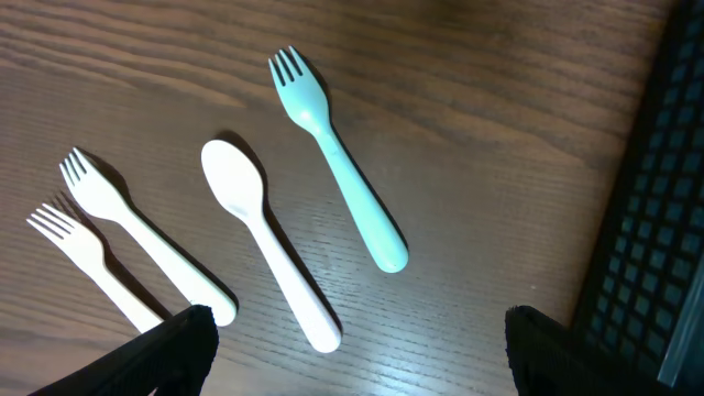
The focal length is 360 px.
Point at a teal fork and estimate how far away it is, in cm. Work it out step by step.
Position in the image: (341, 182)
Edges: (278, 51), (395, 272)
Size in the image = √((395 - 278)² + (272 - 51)²) = 250 px
Physical size ≈ 16.0 cm
Distance from the camera = focal length × physical size / size in the image = 360 × 16.0 / 250 = 23.0 cm
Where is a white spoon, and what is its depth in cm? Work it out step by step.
Position in the image: (267, 255)
Edges: (214, 140), (323, 352)
Size in the image = √((323 - 214)² + (352 - 140)²) = 238 px
Physical size ≈ 15.9 cm
Distance from the camera = focal length × physical size / size in the image = 360 × 15.9 / 238 = 24.1 cm
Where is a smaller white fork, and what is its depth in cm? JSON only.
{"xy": [88, 264], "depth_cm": 24.8}
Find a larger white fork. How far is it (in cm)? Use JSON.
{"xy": [143, 237], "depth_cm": 24.4}
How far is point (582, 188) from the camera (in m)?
0.227
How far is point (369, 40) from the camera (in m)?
0.224
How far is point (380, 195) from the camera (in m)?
0.235
